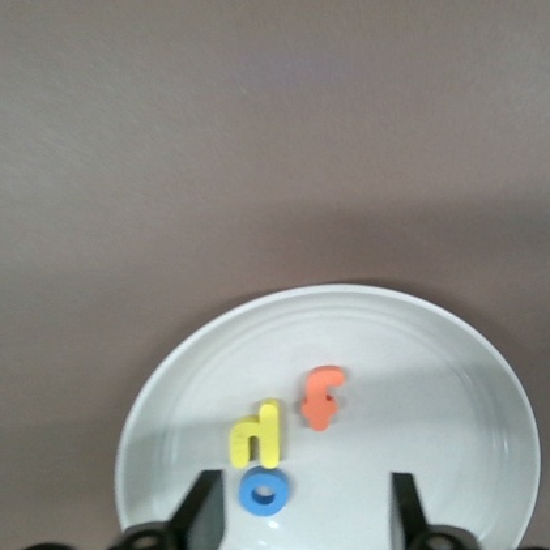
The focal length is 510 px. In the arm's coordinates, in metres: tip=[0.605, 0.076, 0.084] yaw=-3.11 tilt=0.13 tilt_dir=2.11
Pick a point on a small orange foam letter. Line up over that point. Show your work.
Small orange foam letter: at (318, 405)
Going straight down, the gripper lands at: (307, 400)
Offset right in the image ≈ 0.005 m
Offset up in the image ≈ -0.003 m
Image right, in the arm's axes = (cos(yaw), sin(yaw)) = (cos(-3.11), sin(-3.11)) = (-1.000, -0.032)
Image up, in the arm's axes = (-sin(yaw), cos(yaw)) = (0.032, -1.000)
Move = offset right × image right + offset up × image up = 0.005 × (-1.000, -0.032) + (-0.003) × (0.032, -1.000) = (-0.005, 0.003) m
New position = tip + move = (0.605, 0.076) + (-0.005, 0.003) = (0.600, 0.079) m
Distance to move = √((-0.005)² + 0.003²) = 0.006 m
Lined up before the move (within 0.02 m)? 0.006 < 0.02, so yes
